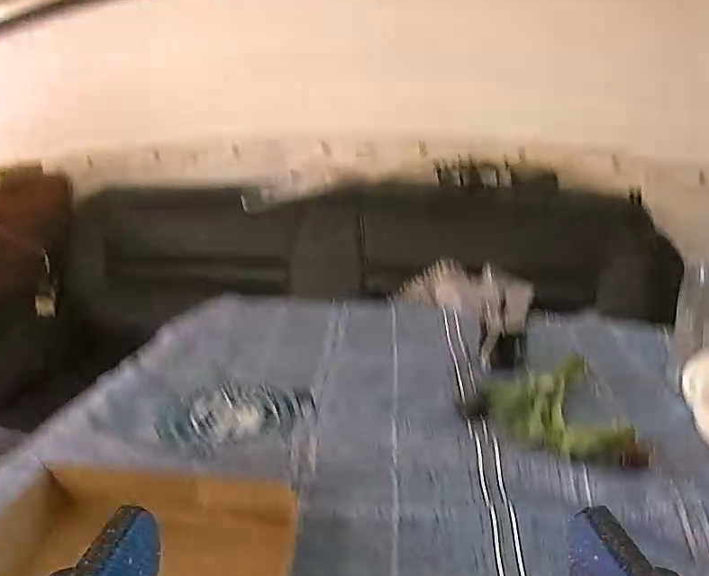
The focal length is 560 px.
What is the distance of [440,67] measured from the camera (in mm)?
1550

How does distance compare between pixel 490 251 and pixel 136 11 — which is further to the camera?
pixel 136 11

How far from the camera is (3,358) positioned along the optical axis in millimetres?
1263

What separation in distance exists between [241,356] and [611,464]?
1.391 feet

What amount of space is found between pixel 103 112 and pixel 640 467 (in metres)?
1.945

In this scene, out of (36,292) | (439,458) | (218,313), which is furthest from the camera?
(36,292)

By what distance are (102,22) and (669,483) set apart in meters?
2.077

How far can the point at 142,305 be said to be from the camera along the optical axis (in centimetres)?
153.4

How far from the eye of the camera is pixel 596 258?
1376 mm

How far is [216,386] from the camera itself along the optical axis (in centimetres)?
57.3

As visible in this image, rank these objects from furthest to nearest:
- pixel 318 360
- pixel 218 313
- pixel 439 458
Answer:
pixel 218 313
pixel 318 360
pixel 439 458

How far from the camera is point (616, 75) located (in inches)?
56.89

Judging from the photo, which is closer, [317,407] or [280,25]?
[317,407]

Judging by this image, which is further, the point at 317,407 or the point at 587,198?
the point at 587,198

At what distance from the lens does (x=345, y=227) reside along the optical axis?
1.472 meters

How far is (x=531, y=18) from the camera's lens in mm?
1454

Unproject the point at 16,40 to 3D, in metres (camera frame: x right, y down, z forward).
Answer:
(-1.329, -1.028, 1.751)

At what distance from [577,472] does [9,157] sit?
2.274 metres

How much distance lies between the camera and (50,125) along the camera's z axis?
181.9cm

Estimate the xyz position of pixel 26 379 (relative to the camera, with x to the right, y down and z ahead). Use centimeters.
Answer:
(-88.9, 22.2, 129.7)

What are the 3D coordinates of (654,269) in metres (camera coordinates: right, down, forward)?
(0.789, -0.068, 1.315)

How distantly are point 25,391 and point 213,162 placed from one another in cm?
92.4

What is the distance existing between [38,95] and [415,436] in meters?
2.038
